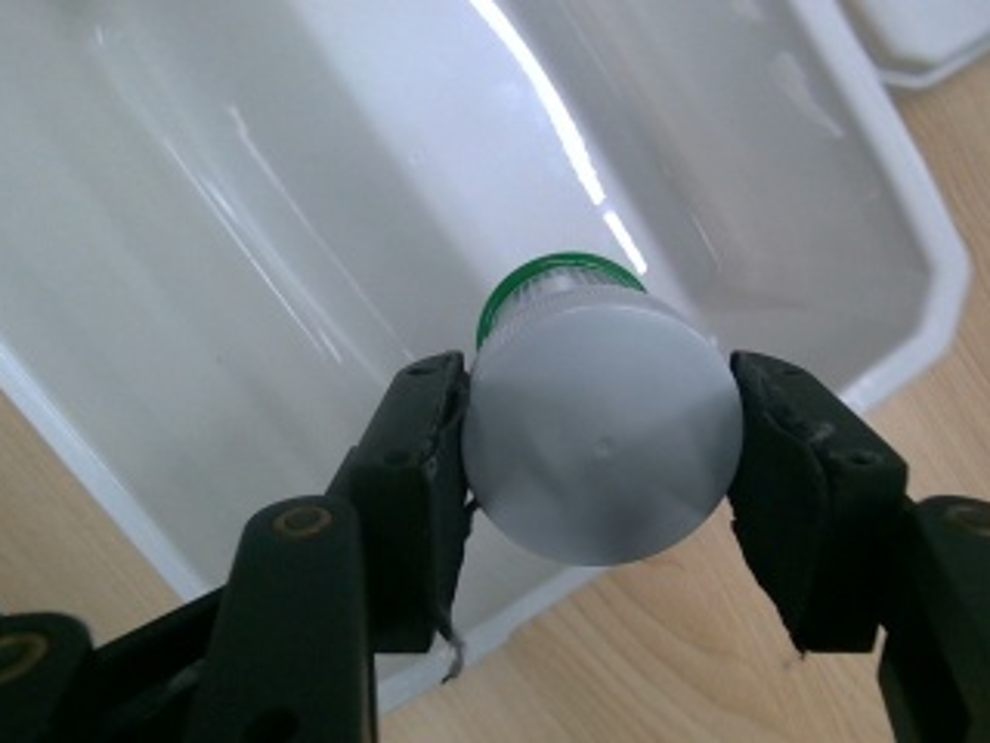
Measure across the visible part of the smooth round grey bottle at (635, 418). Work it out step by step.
Real size ~ 3.6 cm
Edge pixels: (470, 396), (740, 432)
Size in the image = sqrt((740 - 470)**2 + (432 - 396)**2) = 272 px
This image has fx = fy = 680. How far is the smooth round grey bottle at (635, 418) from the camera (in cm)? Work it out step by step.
Distance from the camera = focal length * real size / size in the image = 680 * 3.6 / 272 = 9.0 cm
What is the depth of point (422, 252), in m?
0.26
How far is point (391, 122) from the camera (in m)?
0.25
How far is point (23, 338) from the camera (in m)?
0.15
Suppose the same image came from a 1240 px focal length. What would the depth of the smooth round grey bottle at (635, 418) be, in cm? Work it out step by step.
Distance from the camera = focal length * real size / size in the image = 1240 * 3.6 / 272 = 16.4 cm
